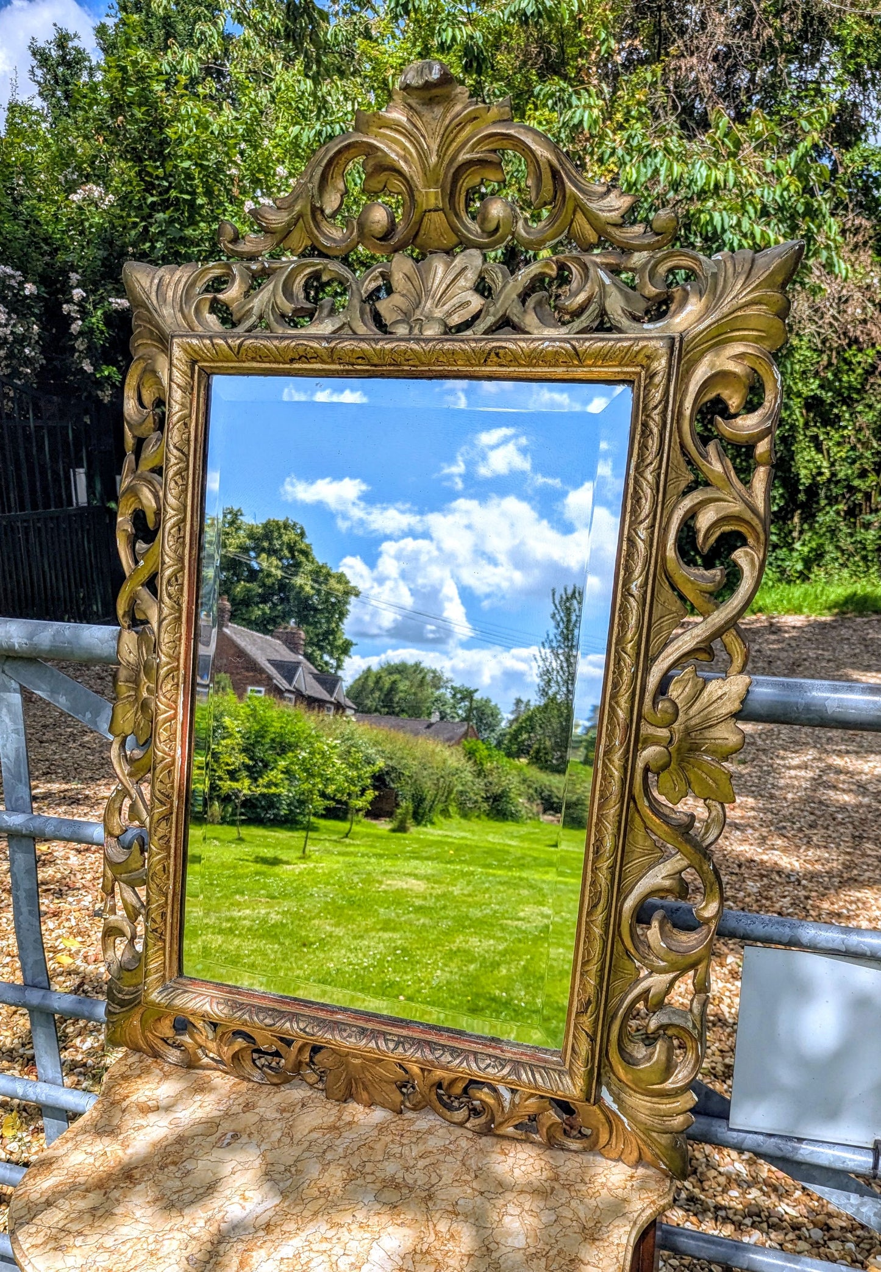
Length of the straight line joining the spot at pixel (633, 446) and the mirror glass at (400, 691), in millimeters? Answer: About 338 mm.
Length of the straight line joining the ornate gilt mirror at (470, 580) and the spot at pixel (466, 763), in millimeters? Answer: About 186 mm.
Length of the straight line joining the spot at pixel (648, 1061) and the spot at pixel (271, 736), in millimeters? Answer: About 504 mm.
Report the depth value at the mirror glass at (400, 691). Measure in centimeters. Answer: That's 111.7 cm.
